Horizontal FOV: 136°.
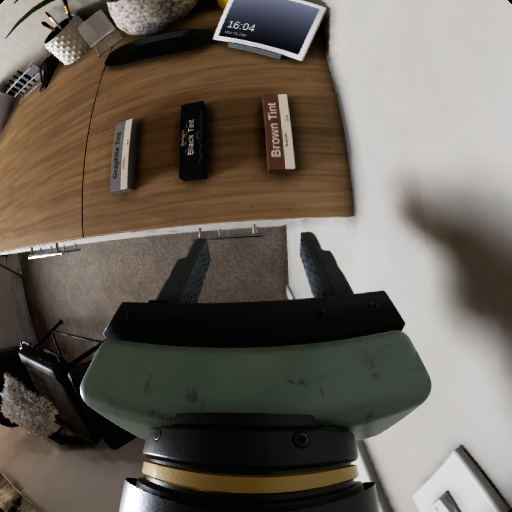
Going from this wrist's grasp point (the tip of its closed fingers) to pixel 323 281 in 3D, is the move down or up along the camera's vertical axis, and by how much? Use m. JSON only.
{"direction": "down", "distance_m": 0.020}

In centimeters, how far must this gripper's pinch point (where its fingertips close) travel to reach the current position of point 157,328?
10.7

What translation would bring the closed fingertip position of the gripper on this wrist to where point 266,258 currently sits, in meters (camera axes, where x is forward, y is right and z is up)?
(1.047, 0.060, -0.021)

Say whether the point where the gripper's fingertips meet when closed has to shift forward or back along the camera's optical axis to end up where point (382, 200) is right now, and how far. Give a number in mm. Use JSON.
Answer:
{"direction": "forward", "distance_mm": 43}

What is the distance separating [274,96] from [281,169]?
115 millimetres

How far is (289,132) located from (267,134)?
0.098ft

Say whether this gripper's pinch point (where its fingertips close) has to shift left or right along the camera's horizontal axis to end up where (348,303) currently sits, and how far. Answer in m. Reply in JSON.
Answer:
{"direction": "right", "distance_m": 0.035}

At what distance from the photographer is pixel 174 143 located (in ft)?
0.92

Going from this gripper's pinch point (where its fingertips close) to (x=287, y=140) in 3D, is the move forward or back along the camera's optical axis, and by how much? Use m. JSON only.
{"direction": "forward", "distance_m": 0.092}

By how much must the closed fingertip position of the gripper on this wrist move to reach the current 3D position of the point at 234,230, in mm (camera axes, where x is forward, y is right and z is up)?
(1035, -119, 135)

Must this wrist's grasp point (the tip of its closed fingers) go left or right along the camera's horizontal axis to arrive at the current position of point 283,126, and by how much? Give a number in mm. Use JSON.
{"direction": "right", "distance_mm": 38}

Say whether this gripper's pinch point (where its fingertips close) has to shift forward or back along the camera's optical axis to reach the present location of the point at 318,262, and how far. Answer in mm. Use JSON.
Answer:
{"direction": "back", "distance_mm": 43}

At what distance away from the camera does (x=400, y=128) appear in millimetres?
146

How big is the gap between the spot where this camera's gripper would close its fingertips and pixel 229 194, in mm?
150

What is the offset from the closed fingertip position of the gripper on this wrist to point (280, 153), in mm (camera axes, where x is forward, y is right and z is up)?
(94, 33, 126)

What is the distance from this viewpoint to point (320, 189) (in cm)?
28.3

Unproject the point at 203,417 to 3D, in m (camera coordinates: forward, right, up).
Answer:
(0.038, -0.012, -0.036)

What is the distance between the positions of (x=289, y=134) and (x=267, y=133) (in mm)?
29

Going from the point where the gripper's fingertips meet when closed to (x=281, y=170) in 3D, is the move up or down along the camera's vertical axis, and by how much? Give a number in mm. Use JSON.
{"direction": "up", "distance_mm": 105}

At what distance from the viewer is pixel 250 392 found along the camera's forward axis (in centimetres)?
4.7
